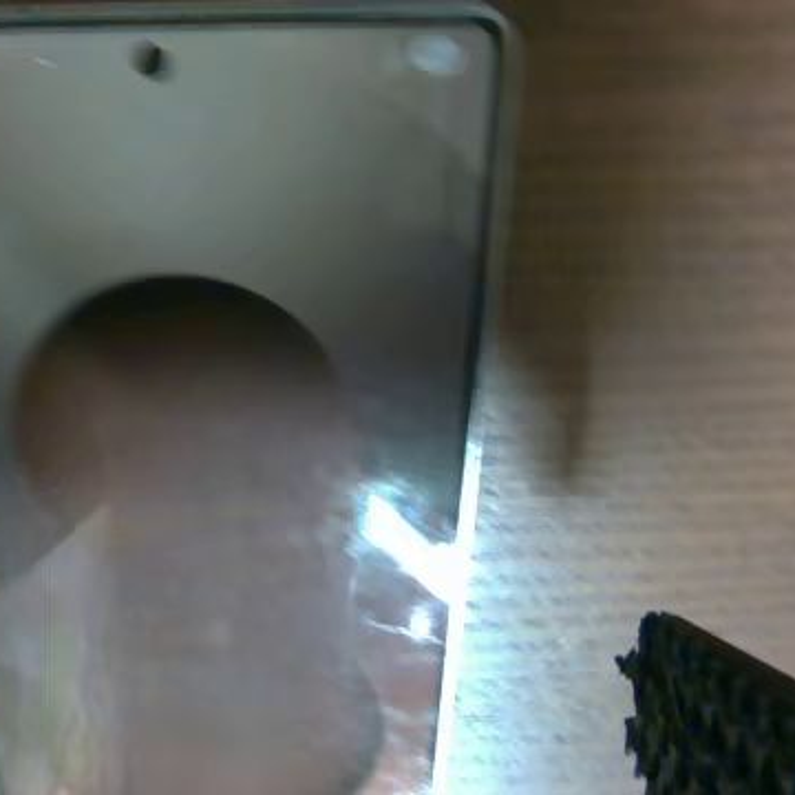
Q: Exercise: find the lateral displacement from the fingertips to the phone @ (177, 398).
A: Probably 15 mm to the left.
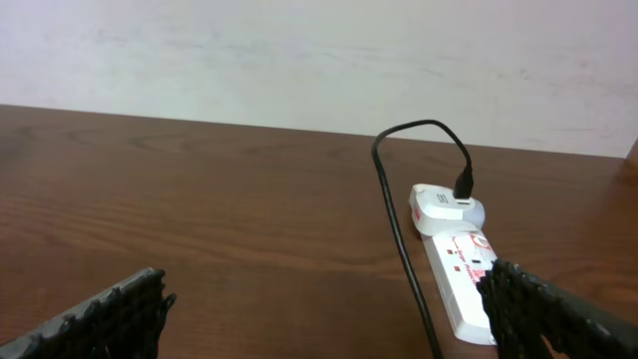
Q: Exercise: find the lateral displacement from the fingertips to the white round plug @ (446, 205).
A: Probably 132 mm to the right.
